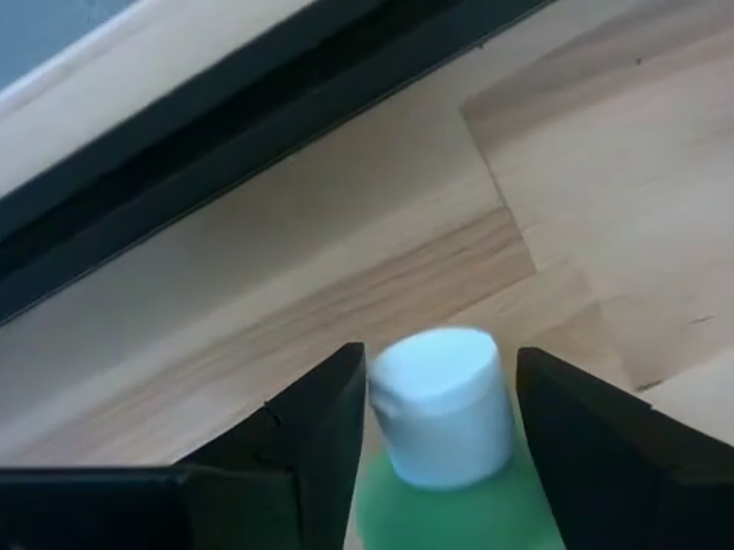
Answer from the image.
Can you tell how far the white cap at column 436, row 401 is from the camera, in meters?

0.096

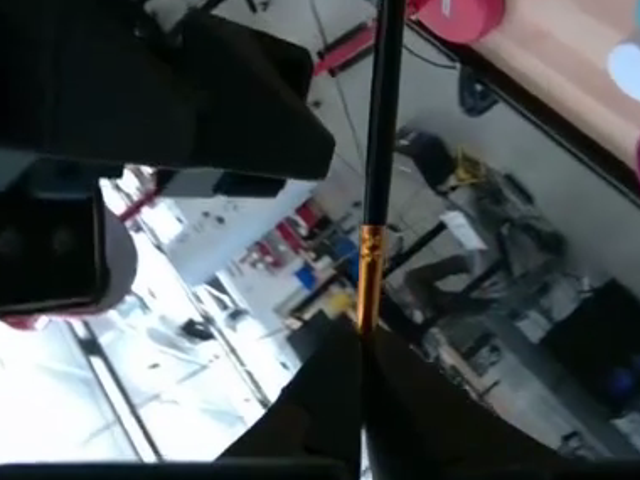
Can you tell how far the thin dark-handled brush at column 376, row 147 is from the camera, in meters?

0.091

